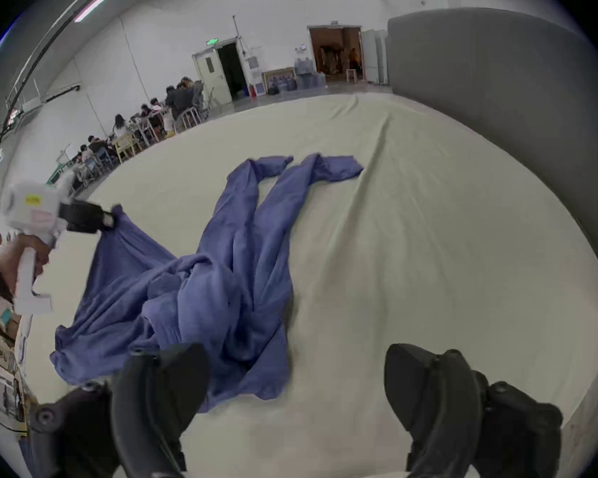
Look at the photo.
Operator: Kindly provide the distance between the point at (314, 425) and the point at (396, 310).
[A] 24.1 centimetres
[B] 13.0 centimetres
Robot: B
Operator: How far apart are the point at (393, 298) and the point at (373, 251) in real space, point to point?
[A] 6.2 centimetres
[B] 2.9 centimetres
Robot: A
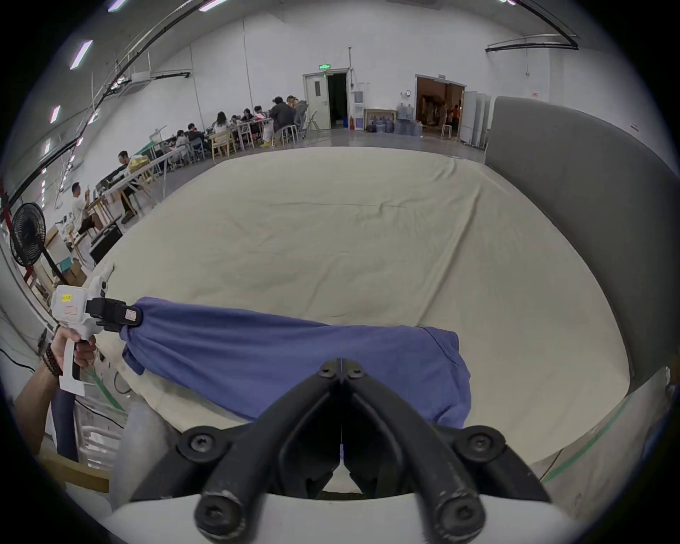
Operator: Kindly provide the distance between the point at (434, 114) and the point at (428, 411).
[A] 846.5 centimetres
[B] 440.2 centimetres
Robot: A
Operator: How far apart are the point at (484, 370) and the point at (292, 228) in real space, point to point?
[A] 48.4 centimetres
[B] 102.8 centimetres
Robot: A
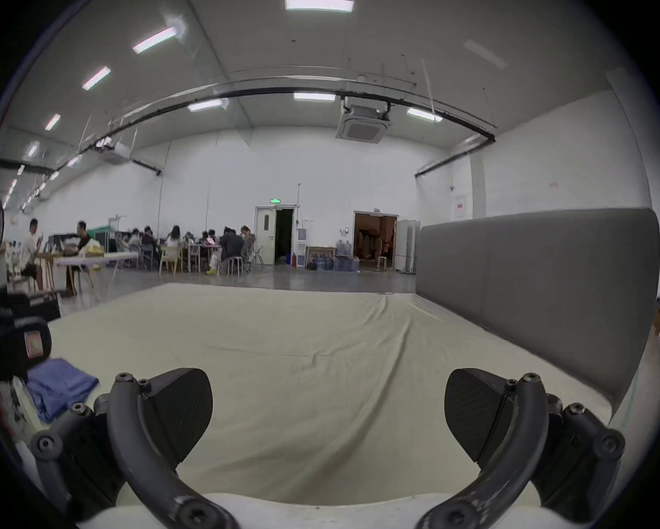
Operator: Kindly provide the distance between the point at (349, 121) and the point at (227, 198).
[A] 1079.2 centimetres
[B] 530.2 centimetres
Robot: B
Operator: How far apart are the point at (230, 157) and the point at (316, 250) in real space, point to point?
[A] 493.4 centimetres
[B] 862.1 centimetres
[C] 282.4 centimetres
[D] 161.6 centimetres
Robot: A
